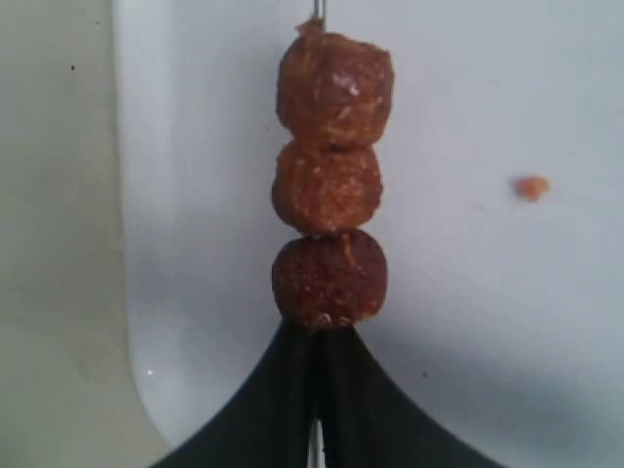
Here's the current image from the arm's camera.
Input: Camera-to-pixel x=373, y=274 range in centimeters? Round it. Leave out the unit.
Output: 10
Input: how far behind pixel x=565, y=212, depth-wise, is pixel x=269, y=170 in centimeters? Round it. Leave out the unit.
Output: 4
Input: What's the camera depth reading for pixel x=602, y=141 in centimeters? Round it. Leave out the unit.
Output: 10
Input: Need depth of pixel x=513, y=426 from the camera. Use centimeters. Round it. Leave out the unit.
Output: 11
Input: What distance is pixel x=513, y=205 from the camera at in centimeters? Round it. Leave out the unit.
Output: 11
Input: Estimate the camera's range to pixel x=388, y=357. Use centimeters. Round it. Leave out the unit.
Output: 13
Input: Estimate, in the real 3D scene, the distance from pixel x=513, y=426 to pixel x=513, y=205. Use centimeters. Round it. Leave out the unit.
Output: 5
